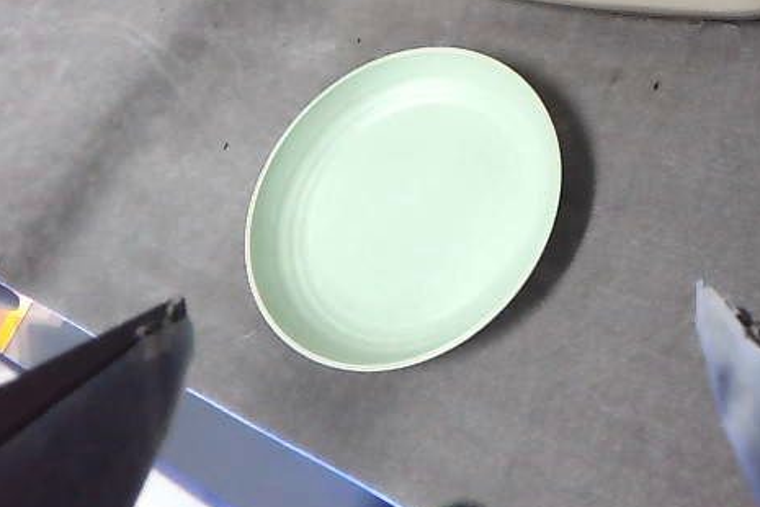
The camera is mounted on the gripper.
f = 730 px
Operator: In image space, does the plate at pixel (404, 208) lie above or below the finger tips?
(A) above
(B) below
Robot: (A) above
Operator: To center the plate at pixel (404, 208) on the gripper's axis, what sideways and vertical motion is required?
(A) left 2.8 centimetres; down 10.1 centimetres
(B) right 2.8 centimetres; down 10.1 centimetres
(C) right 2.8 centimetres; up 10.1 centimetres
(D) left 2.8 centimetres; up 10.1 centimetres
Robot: (A) left 2.8 centimetres; down 10.1 centimetres
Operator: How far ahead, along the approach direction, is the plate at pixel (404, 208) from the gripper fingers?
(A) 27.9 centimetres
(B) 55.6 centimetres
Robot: (A) 27.9 centimetres
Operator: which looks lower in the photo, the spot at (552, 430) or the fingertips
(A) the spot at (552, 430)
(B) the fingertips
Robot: (A) the spot at (552, 430)
